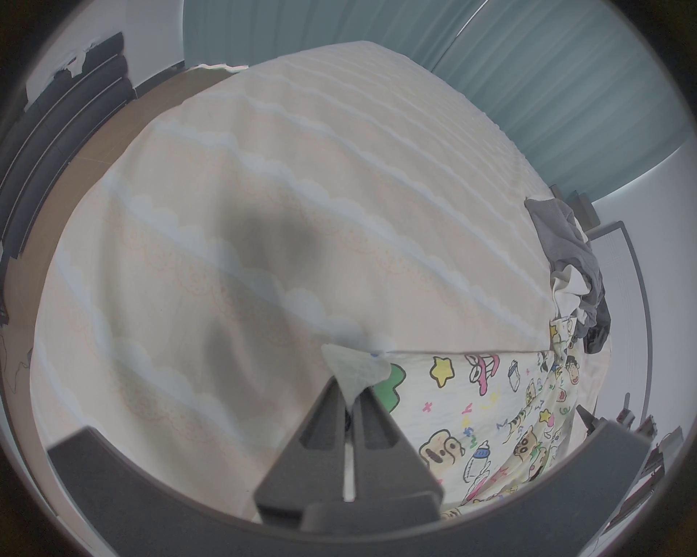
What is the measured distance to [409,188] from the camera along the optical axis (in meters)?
0.173

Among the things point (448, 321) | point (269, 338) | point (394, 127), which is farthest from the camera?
point (394, 127)

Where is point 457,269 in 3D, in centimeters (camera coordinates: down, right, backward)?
(-0.9, 10.4, -16.5)

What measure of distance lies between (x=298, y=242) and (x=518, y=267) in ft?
0.987

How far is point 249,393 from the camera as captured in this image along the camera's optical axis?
86mm

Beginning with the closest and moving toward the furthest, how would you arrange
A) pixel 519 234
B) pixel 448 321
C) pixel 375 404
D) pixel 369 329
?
pixel 375 404 < pixel 369 329 < pixel 448 321 < pixel 519 234

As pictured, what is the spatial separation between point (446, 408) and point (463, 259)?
136 mm

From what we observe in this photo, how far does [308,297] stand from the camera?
11.3 centimetres

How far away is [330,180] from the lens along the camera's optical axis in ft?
0.472

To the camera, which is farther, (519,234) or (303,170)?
(519,234)

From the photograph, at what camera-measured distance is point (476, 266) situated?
177mm

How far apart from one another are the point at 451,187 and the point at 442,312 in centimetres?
16.3

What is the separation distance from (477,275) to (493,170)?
307 mm

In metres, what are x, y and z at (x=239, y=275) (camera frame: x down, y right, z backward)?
(-0.002, -0.064, -0.103)

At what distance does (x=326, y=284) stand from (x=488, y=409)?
18.9 centimetres

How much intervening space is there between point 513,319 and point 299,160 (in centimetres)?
28.9

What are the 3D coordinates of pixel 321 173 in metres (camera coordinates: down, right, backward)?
(-0.087, -0.022, -0.143)

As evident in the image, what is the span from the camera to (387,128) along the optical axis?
0.653 feet

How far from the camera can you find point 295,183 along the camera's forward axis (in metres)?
0.132

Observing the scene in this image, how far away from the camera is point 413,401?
108mm

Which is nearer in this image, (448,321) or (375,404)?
(375,404)

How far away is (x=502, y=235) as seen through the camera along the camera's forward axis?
0.731ft

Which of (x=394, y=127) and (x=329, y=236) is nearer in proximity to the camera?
(x=329, y=236)
